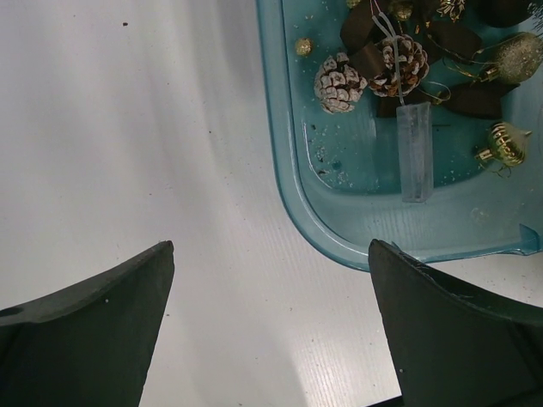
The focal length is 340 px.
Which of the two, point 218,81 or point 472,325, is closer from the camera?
point 472,325

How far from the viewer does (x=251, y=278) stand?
0.988 ft

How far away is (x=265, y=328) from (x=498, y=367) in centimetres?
26.9

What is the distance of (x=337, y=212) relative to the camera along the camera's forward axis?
0.295 m

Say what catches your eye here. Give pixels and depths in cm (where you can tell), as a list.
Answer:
- tray (273, 127): 19.1 cm
- clear strip (415, 152)

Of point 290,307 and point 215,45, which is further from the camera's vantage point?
point 290,307

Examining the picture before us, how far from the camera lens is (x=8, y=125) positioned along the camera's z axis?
0.253m

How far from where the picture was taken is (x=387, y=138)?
0.286m

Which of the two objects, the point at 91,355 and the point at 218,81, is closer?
the point at 91,355

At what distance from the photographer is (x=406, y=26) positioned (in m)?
0.255

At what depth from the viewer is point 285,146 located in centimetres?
19.3

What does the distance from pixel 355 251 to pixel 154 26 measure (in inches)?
8.57

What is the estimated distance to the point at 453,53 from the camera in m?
0.262

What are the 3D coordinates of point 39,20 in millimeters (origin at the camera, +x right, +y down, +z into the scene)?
(-166, -131, 241)

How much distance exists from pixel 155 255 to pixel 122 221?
0.560 feet

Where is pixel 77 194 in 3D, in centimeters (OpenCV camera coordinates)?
(-15.6, -0.7, 26.9)

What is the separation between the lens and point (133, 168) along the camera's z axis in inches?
10.62

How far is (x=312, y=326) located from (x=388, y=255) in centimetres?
21.8
